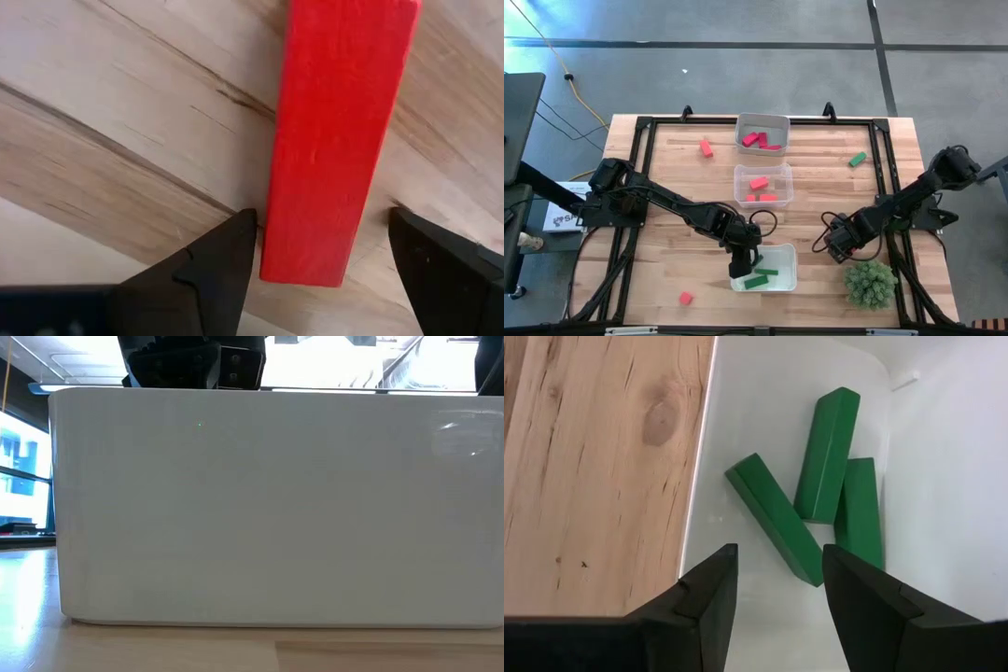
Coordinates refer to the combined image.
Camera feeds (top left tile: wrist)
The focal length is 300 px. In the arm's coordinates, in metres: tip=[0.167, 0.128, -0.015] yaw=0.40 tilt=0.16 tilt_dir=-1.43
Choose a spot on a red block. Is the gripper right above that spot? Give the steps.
Red block: at (339, 140)
Spot straight below the gripper: (324, 220)
Error right in the image: about 0.001 m
Error up in the image: about 0.038 m
Image right, in the arm's axes = (cos(yaw), sin(yaw)) = (cos(0.40), sin(0.40)) = (0.921, 0.389)
Image up, in the arm's axes = (-sin(yaw), cos(yaw)) = (-0.389, 0.921)
Move = error right * image right + error up * image up = 0.001 * (0.921, 0.389) + 0.038 * (-0.389, 0.921) = (-0.014, 0.035) m
New position = tip + move = (0.167, 0.128) + (-0.014, 0.035) = (0.153, 0.163) m
Length of the move = sqrt((-0.014)^2 + 0.035^2) = 0.038 m
Lined up (within 0.02 m)? 0.038 >= 0.02, so no
